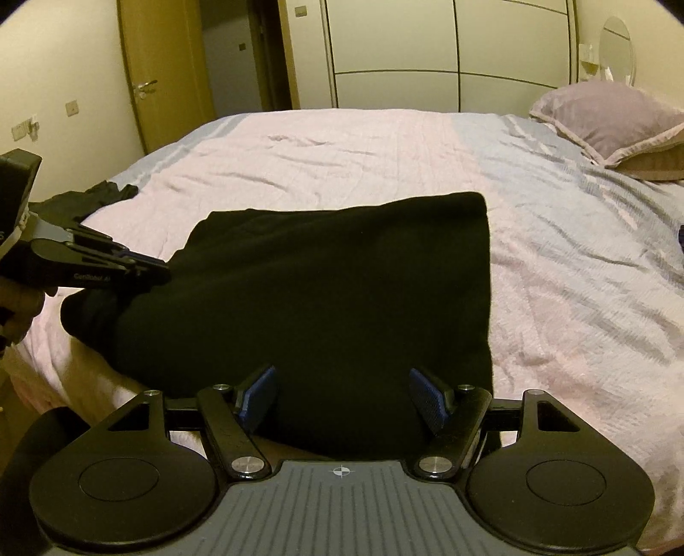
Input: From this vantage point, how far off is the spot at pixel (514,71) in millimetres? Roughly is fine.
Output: 1361
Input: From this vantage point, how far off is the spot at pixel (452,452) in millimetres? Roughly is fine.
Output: 63
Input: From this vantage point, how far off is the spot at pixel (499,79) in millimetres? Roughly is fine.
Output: 1434
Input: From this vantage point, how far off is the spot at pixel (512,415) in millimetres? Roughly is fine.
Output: 83
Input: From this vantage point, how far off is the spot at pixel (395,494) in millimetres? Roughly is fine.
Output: 49
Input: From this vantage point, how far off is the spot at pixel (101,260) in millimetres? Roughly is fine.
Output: 224
